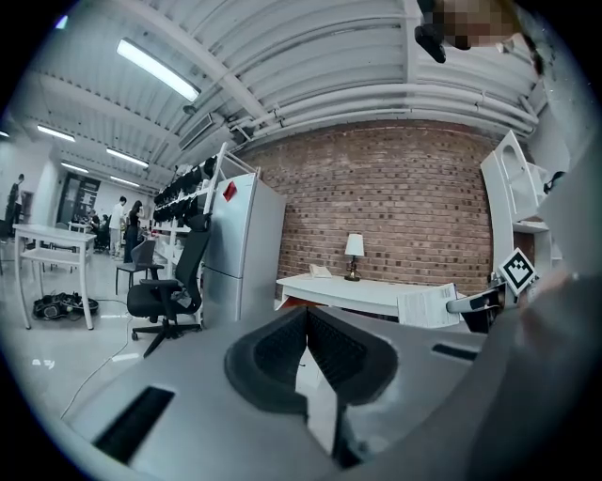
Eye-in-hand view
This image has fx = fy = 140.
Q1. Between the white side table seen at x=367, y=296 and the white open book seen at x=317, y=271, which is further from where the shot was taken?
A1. white open book

